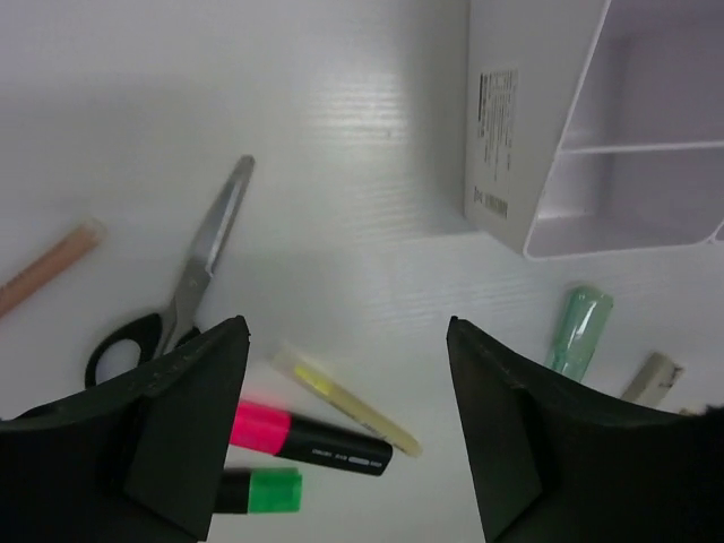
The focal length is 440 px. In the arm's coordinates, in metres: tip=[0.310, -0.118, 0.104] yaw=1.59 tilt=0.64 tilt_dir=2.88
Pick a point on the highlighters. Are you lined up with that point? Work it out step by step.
Highlighters: at (311, 440)
Spot straight below the gripper: (316, 260)
Offset right in the image ≈ -0.008 m
Offset up in the image ≈ -0.107 m
Image right, in the arm's axes = (cos(yaw), sin(yaw)) = (cos(1.59), sin(1.59)) = (-0.019, 1.000)
Image up, in the arm's axes = (-sin(yaw), cos(yaw)) = (-1.000, -0.019)
Move = offset right × image right + offset up × image up = -0.008 × (-0.019, 1.000) + (-0.107) × (-1.000, -0.019) = (0.107, -0.006) m
Goal = tip + move = (0.310, -0.118) + (0.107, -0.006) = (0.417, -0.124) m
Length of the move = √(0.107² + (-0.006)²) = 0.107 m
Lined up (within 0.02 m)? 0.107 ≥ 0.02, so no
